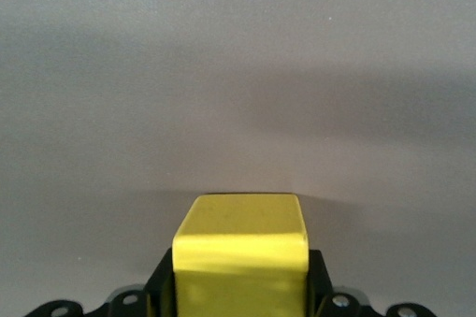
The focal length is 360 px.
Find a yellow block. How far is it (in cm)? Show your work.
Position in the image: (240, 244)
Endpoints: (175, 275), (306, 273)
Apparent size = √((306 − 175)² + (275 − 273)²) = 131 px
Actual size ≈ 5.0 cm
Distance from the camera = focal length × actual size / apparent size = 360 × 5.0 / 131 = 13.7 cm
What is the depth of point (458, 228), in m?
0.178
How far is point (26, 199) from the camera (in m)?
0.186
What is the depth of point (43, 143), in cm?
17.6
